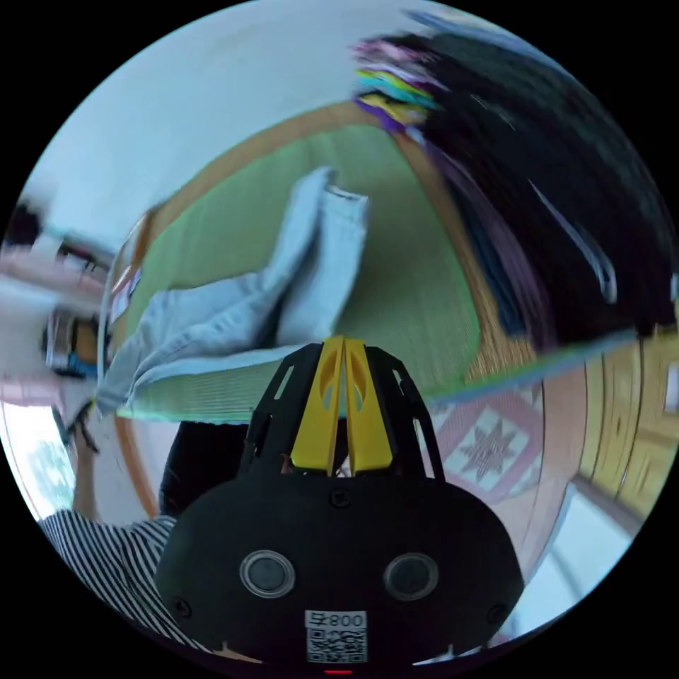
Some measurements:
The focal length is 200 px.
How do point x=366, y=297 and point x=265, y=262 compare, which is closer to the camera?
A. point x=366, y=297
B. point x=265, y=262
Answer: A.
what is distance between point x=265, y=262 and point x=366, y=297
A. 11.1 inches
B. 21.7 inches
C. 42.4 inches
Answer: A.
